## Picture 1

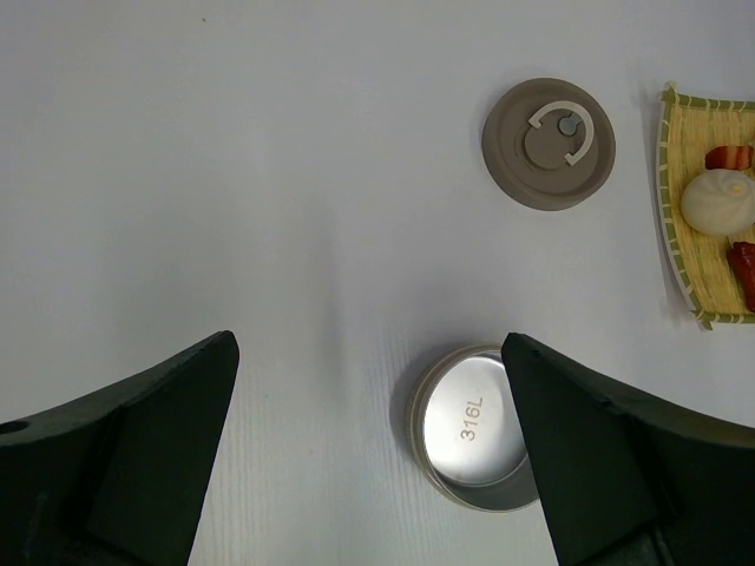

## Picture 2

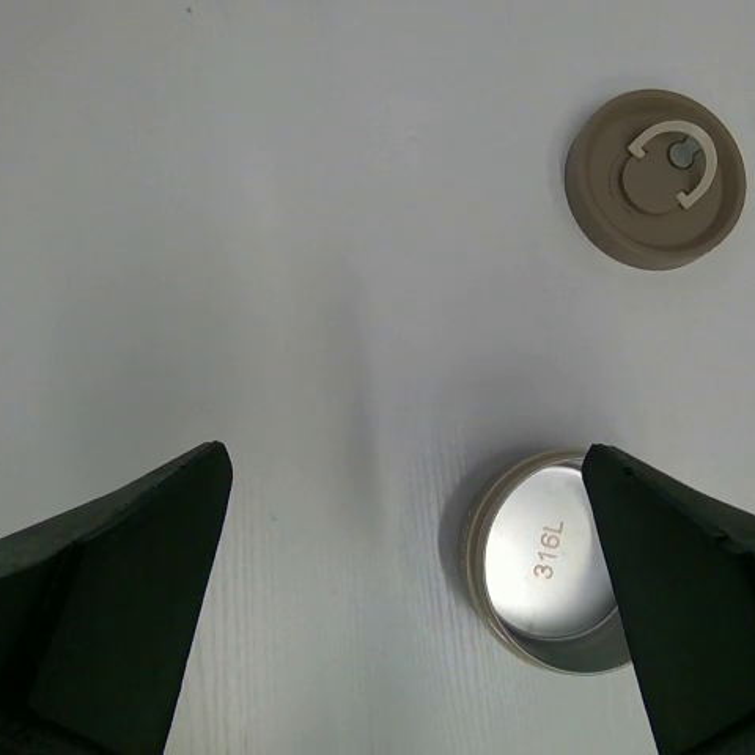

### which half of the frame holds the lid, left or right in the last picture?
right

